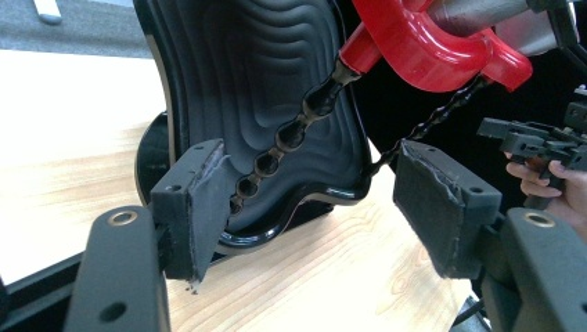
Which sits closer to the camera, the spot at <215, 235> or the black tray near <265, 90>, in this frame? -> the spot at <215, 235>
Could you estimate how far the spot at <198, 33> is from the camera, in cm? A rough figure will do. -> 27cm
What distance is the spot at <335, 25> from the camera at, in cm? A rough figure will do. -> 42cm
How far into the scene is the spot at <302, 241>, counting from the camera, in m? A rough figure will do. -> 0.43m
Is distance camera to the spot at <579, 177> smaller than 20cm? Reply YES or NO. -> NO
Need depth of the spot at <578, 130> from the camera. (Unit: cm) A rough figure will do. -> 38cm
